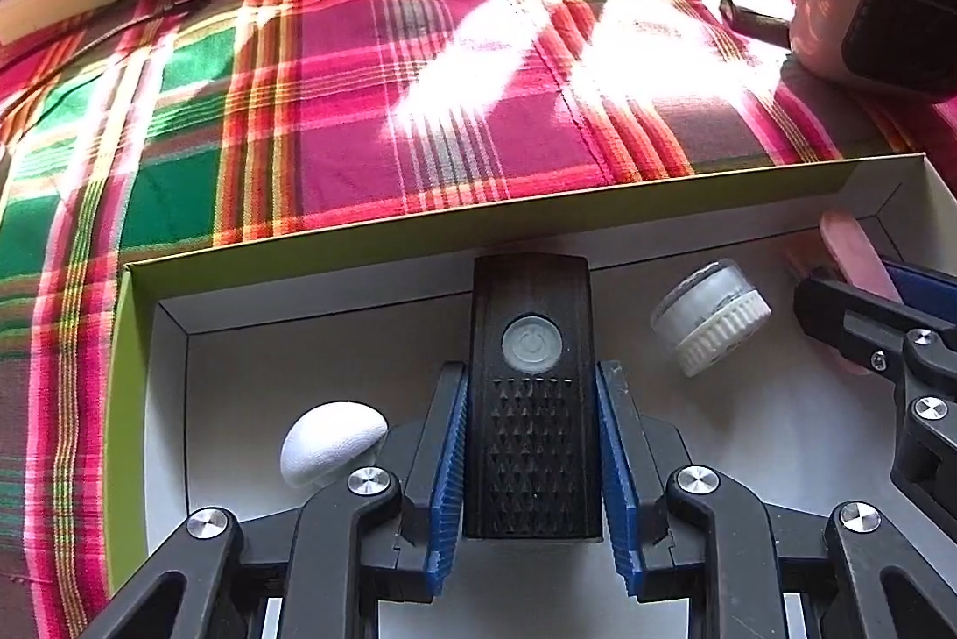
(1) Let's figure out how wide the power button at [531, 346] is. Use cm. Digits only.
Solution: 1.3
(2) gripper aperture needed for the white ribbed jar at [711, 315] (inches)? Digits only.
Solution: 1.0
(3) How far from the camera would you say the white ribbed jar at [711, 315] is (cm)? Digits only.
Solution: 11.8
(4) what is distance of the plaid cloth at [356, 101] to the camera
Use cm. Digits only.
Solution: 18.2
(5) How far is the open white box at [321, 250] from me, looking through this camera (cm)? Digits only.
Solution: 11.4
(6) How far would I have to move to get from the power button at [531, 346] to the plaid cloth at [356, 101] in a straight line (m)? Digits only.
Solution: 0.118
